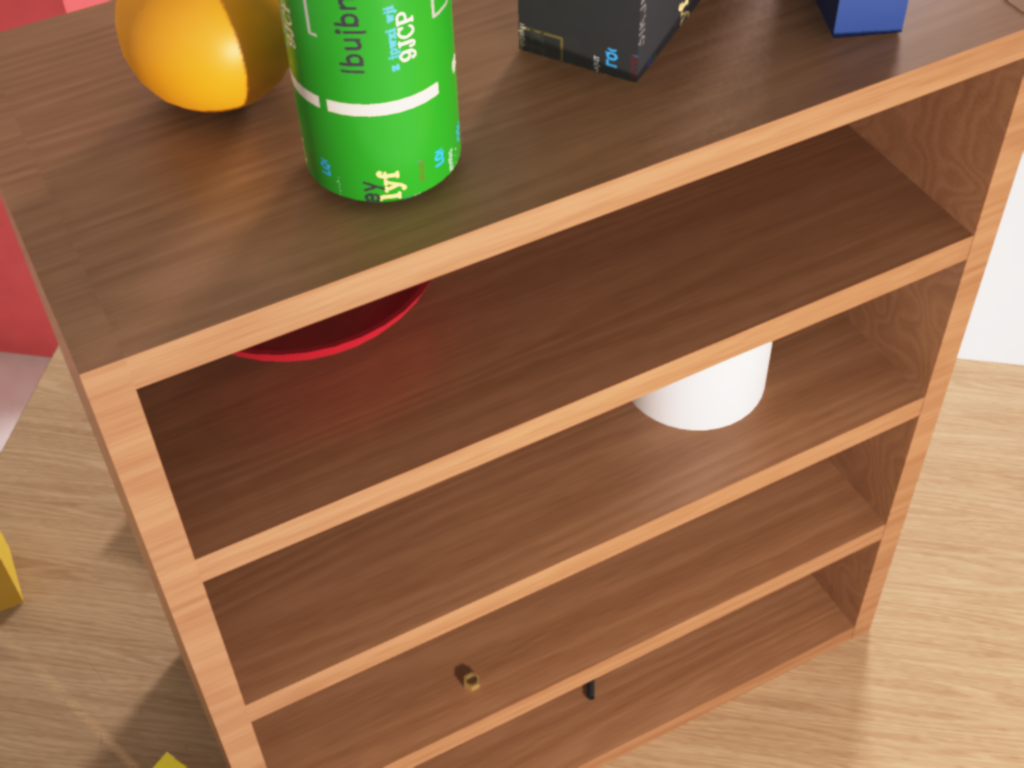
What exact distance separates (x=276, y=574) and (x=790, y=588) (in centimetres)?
46.4

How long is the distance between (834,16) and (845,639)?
22.29 inches

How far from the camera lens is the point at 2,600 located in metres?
1.083

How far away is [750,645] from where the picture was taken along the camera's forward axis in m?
1.035

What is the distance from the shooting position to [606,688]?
3.326ft

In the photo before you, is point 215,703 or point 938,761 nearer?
point 215,703

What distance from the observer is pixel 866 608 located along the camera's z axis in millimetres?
1028

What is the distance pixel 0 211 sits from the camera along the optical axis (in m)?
2.169

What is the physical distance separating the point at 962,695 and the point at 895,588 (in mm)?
101

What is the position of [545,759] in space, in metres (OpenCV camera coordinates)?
(0.024, 0.269, 0.977)

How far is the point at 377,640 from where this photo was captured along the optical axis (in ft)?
2.422

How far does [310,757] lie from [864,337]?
43.8cm

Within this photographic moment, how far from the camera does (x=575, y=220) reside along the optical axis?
0.583 metres

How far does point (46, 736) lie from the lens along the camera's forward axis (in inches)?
40.08

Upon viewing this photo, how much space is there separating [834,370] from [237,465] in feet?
1.304

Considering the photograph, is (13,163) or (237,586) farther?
(237,586)

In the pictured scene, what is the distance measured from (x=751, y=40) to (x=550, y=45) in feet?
0.314

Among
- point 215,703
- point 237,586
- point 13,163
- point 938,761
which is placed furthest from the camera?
point 938,761

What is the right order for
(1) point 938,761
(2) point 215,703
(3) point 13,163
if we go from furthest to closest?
1. (1) point 938,761
2. (2) point 215,703
3. (3) point 13,163

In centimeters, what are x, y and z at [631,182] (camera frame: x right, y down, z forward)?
(5.1, -8.6, 58.4)

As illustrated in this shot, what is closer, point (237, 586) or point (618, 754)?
point (237, 586)

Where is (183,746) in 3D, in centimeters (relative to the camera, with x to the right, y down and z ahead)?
(-24.3, 26.8, 101.0)

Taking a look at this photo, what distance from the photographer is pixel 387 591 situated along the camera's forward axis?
75.9 centimetres
